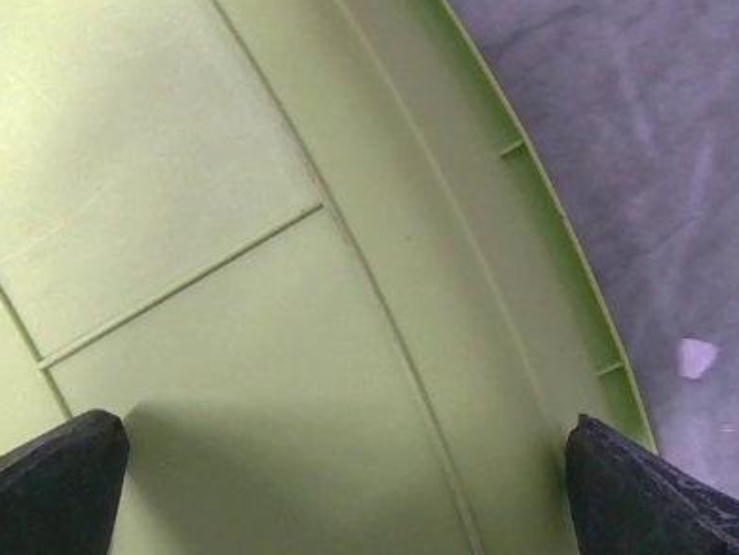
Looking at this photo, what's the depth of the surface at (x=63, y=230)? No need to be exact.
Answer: Around 15cm.
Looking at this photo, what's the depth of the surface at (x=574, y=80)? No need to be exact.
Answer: Around 20cm.
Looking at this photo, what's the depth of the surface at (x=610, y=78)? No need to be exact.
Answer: Around 20cm.
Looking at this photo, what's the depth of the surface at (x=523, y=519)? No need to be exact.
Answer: Around 14cm.
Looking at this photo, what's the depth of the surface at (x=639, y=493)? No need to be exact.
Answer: Around 11cm.
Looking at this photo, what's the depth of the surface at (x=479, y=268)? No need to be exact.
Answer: Around 14cm.
